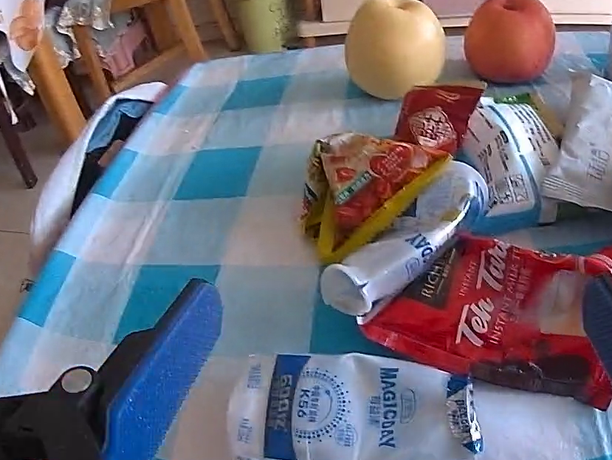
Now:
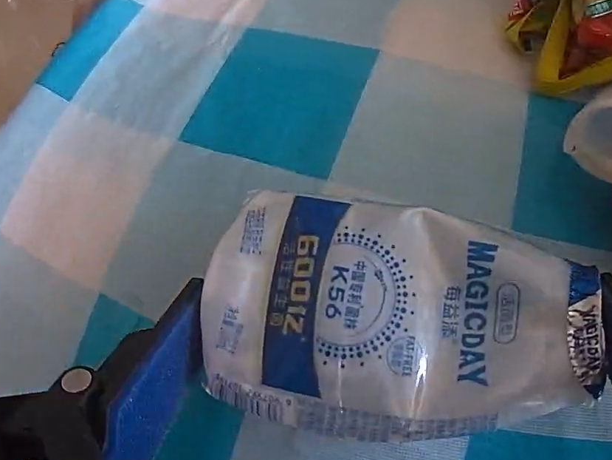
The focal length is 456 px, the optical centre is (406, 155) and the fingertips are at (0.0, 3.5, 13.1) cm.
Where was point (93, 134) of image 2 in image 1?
[62, 346]
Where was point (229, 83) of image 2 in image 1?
[136, 304]
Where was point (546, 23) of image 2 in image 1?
[321, 215]
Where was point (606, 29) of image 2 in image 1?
[349, 210]
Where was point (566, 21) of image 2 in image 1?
[331, 210]
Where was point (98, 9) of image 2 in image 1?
[47, 261]
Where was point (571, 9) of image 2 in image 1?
[331, 202]
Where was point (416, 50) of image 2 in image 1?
[245, 258]
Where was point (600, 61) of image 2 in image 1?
[354, 232]
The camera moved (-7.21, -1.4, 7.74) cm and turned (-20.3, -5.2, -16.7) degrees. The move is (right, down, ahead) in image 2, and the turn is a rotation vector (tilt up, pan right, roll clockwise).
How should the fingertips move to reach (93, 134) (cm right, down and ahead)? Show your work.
Same point in image 1: (62, 346)
Lens distortion: too large to triangulate
Depth by eye ≈ 13.8 cm
Right of the camera ≈ -11.5 cm
Down from the camera ≈ -0.8 cm
From the fingertips = (right, down, depth) - fingertips = (-11.5, -0.8, 13.8) - (0.0, 3.5, 13.1) = (-11.5, -4.3, 0.7) cm
Between the fingers? no
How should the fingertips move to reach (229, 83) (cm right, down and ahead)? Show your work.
Same point in image 1: (136, 304)
Lens distortion: too large to triangulate
Depth by eye ≈ 15.4 cm
Right of the camera ≈ -6.4 cm
Down from the camera ≈ -2.6 cm
From the fingertips = (right, down, depth) - fingertips = (-6.4, -2.6, 15.4) - (0.0, 3.5, 13.1) = (-6.4, -6.1, 2.3) cm
Between the fingers? no
